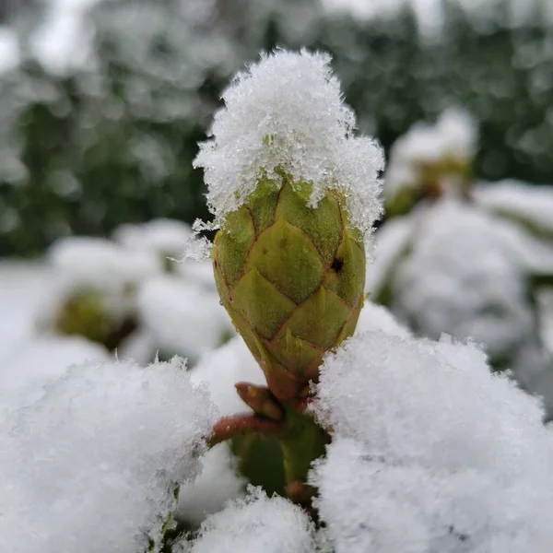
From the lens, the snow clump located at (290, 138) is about 5 in away.
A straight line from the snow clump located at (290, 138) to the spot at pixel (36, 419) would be 2 in long.
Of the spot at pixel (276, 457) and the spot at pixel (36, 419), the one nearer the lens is the spot at pixel (36, 419).
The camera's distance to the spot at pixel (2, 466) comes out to 5 in.
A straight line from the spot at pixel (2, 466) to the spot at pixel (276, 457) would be 2 in long.
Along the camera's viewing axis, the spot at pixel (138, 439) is 5 in out.
